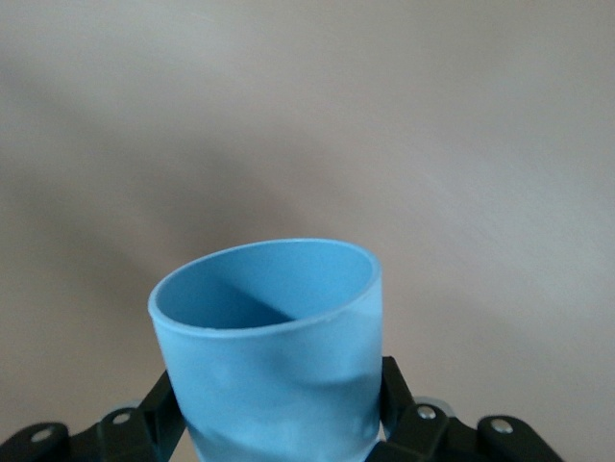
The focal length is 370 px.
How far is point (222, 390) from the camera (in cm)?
10.2
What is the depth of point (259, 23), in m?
0.33
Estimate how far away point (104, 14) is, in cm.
34.4
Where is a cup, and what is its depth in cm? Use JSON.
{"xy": [267, 327], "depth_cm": 9.7}
